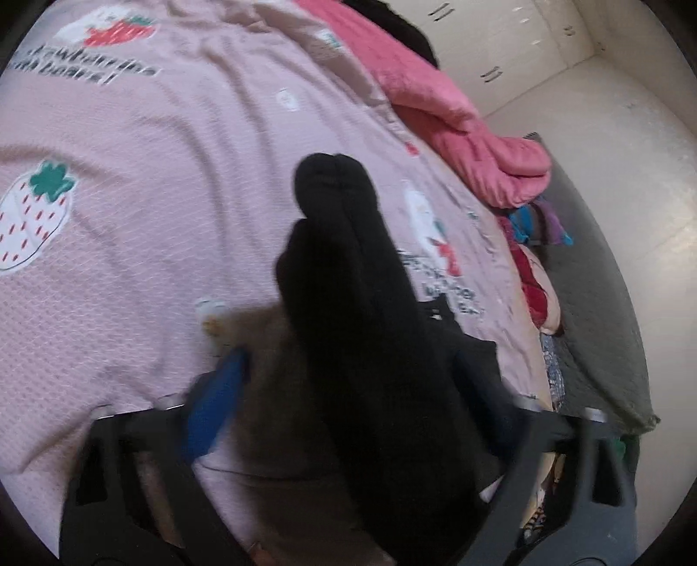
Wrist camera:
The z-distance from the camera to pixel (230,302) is 15.2 cm.
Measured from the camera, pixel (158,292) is 11.6 cm away.
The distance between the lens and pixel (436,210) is 47.8 cm.
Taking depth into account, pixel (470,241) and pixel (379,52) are 49.6 cm apart.
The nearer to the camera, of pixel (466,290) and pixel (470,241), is pixel (466,290).
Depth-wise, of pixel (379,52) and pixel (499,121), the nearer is pixel (379,52).
